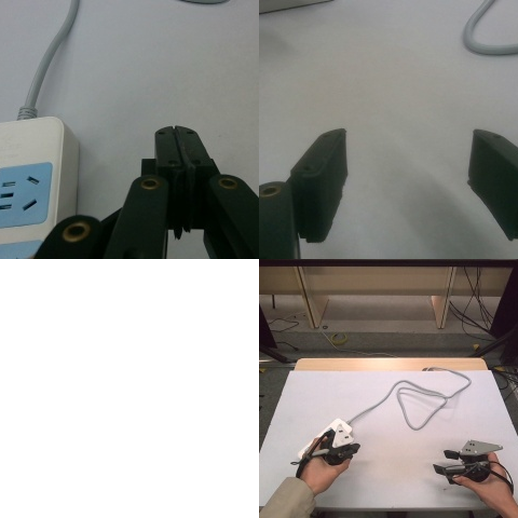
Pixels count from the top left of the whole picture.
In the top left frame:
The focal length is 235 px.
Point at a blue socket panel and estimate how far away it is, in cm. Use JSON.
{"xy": [19, 195], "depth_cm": 13.2}
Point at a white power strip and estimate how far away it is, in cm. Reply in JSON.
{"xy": [12, 162], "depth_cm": 14.2}
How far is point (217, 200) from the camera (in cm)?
6.5
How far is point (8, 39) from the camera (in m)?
0.24
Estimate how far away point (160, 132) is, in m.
0.12
